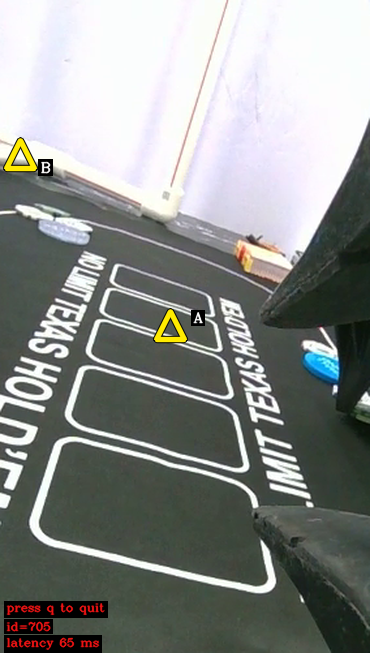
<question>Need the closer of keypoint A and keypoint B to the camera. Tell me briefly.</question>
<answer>Keypoint A, I think.</answer>
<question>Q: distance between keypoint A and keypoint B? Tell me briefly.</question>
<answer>Just about 18.4 in.</answer>
